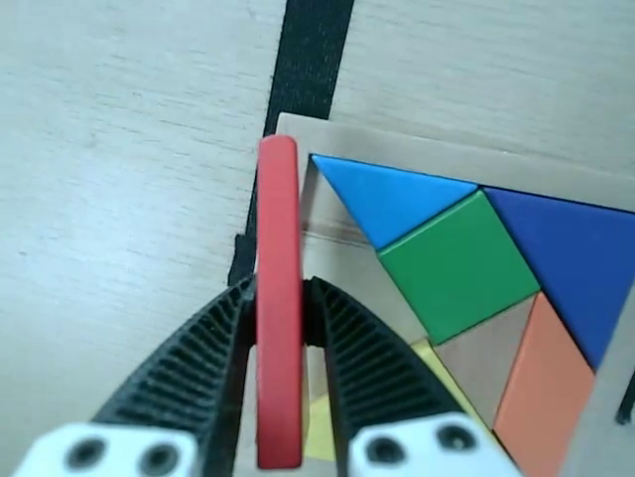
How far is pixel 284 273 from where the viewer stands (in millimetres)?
108

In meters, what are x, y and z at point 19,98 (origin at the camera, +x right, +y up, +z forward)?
(-0.097, 0.044, 0.150)

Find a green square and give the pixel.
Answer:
(456, 262)

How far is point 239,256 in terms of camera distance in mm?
151

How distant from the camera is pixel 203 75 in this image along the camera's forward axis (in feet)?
0.46

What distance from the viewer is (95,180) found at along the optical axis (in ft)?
0.50

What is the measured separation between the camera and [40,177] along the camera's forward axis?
154mm

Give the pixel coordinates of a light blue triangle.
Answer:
(382, 194)

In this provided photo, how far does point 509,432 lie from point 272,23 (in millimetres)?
148

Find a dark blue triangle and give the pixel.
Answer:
[575,249]

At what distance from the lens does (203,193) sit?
0.15 m

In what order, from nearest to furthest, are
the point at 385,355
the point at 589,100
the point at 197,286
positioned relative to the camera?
the point at 385,355
the point at 589,100
the point at 197,286

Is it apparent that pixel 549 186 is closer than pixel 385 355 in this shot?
No

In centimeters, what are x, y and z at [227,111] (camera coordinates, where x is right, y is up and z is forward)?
(-2.6, 3.8, 14.1)

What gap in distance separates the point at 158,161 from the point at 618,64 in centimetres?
13.9

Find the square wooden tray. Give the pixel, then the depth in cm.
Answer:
(417,153), 13.4 cm

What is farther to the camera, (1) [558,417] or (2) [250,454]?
(2) [250,454]

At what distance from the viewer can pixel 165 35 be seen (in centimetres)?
13.9

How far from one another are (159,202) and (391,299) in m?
0.08

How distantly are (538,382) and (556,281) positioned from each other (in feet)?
0.11

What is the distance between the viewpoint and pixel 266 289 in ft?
0.35
